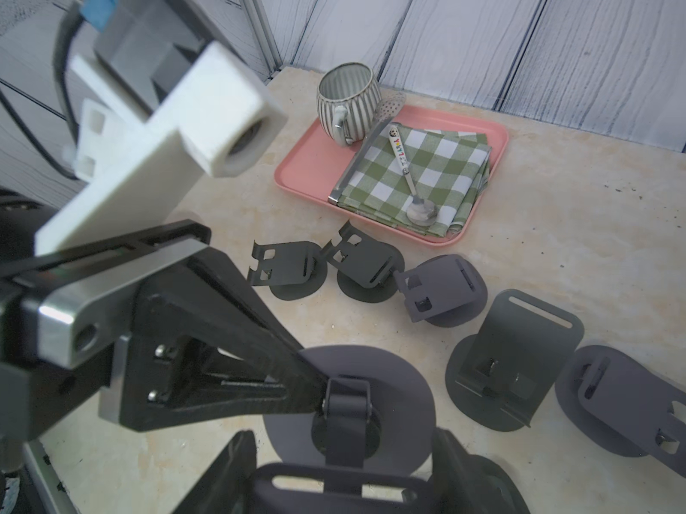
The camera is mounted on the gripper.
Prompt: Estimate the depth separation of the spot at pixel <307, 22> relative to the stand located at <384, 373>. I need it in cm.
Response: around 45.9 centimeters

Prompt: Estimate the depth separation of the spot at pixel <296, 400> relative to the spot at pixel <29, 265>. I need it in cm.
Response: around 3.3 centimeters

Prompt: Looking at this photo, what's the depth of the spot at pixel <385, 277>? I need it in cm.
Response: around 33.6 centimeters

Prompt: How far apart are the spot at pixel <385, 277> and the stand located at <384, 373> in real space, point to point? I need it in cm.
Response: around 21.7 centimeters

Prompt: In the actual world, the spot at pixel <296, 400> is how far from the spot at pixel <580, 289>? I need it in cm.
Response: around 32.7 centimeters

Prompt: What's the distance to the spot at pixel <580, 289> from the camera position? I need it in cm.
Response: around 30.1 centimeters

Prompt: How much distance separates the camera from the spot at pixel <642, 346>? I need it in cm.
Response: around 26.5 centimeters

